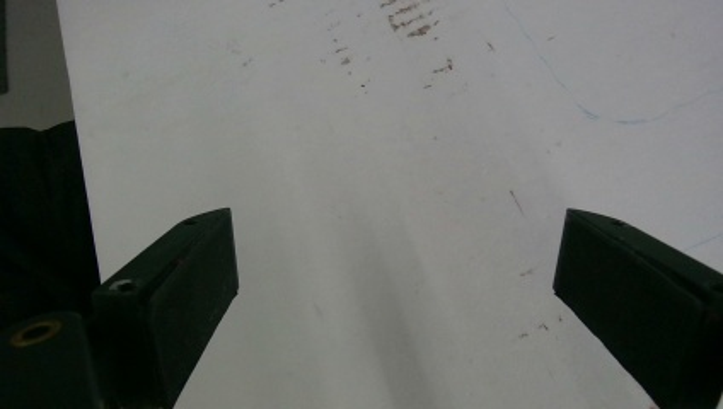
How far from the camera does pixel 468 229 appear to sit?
0.205 m

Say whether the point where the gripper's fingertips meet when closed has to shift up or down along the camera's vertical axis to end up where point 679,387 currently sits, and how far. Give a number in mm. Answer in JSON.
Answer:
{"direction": "down", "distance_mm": 26}

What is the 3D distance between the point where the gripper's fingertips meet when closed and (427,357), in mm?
105

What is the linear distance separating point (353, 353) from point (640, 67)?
0.797 feet

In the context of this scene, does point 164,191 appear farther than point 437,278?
Yes

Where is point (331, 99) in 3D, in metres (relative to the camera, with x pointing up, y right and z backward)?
(0.067, -0.019, -0.237)

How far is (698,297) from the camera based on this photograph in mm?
63

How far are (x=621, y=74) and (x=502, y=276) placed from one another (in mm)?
151

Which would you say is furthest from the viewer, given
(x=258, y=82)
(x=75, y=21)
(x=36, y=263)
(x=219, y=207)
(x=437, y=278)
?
(x=36, y=263)

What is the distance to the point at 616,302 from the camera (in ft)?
0.258

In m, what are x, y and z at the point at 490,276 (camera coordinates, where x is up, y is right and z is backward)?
(-0.039, 0.069, -0.196)

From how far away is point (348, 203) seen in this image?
0.215 metres

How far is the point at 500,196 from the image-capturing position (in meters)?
0.209

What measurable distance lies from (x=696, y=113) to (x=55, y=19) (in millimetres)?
1621

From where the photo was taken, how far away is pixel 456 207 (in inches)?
8.24

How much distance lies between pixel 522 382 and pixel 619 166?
0.434 feet

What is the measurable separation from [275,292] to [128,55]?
0.668 feet

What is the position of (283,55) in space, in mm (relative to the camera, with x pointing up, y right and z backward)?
(101, -52, -251)

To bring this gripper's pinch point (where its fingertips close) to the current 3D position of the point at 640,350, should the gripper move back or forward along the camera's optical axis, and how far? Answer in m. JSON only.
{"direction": "back", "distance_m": 0.039}

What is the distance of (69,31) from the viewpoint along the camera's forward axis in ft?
0.899

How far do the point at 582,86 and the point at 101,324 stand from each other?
10.31 inches

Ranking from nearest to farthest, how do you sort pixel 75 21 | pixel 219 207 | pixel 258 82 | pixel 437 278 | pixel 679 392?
1. pixel 679 392
2. pixel 437 278
3. pixel 219 207
4. pixel 258 82
5. pixel 75 21

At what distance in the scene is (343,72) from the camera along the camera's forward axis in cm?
24.3

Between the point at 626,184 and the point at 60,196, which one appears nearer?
the point at 626,184

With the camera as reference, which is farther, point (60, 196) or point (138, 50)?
point (60, 196)

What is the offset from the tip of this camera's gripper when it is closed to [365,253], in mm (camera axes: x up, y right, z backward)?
(-21, -6, -93)

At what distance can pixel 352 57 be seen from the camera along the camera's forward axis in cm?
24.6
